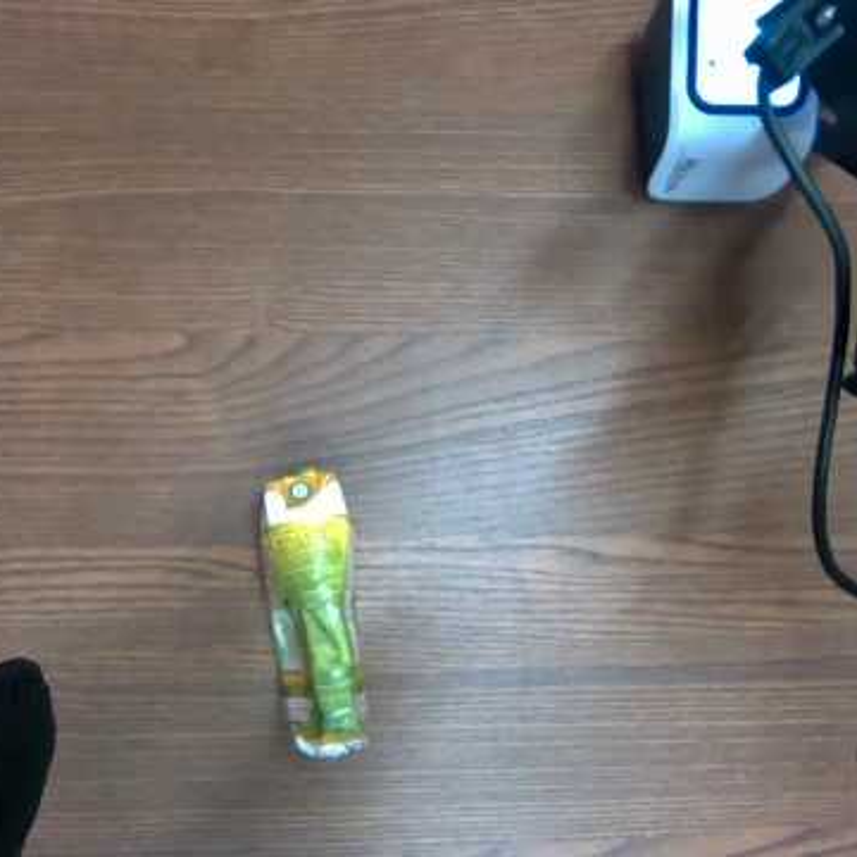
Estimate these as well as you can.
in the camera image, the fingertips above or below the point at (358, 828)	above
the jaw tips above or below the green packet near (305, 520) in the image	below
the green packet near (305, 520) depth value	37.7 centimeters
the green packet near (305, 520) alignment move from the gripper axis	left by 6.7 centimeters and down by 13.3 centimeters
